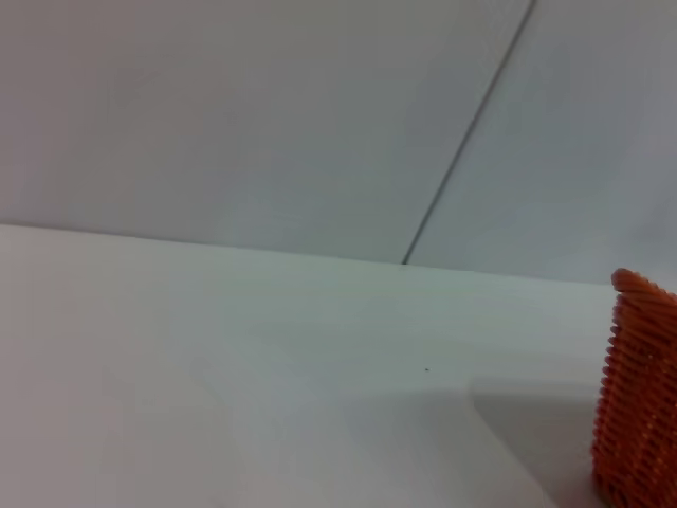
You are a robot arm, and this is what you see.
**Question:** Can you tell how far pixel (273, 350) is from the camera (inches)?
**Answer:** 14.3 in

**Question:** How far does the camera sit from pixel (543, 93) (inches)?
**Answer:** 18.8 in

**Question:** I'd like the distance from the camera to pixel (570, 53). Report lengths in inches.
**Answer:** 18.3 in

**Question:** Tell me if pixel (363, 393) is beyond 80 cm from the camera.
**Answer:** nope

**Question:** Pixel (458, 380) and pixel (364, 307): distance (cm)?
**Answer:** 8.4 cm

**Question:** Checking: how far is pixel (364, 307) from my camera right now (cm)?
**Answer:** 44.9 cm

